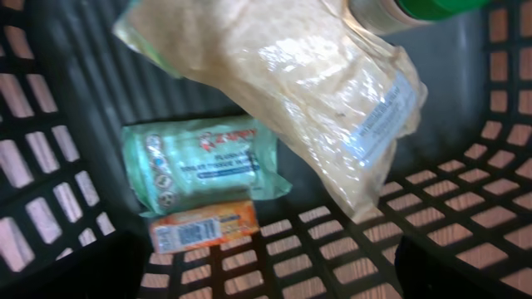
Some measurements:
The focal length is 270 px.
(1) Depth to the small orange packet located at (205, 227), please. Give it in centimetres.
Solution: 19.3 centimetres
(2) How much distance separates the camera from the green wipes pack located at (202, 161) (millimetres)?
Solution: 213 millimetres
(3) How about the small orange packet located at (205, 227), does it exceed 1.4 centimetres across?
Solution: Yes
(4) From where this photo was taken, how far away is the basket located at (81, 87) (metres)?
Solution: 0.202 metres
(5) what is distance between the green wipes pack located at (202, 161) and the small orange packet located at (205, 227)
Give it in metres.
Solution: 0.051 metres
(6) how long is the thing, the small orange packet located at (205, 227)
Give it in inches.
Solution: 2.9 inches
